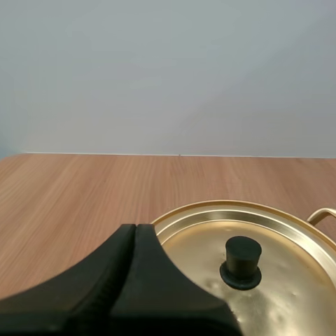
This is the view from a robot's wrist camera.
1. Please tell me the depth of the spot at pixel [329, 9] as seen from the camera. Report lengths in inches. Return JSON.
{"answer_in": 14.6}
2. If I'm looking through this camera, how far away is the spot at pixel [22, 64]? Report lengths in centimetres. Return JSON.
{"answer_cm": 43.3}
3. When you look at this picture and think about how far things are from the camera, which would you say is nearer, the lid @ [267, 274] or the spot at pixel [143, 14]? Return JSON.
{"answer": "lid @ [267, 274]"}
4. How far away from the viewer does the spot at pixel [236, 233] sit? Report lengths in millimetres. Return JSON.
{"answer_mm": 225}
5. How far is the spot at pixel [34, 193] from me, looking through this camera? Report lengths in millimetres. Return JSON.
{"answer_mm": 407}
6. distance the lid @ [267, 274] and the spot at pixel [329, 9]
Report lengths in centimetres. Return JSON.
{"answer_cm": 37.4}
